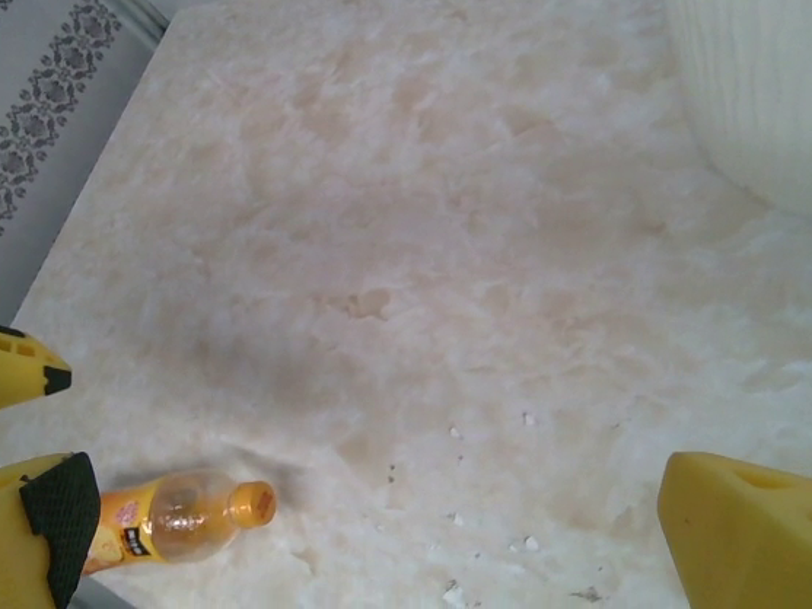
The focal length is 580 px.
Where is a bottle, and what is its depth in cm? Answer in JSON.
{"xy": [178, 519], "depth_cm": 40.2}
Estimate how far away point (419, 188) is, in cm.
49.6
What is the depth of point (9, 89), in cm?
75.5
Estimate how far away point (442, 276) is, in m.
0.45
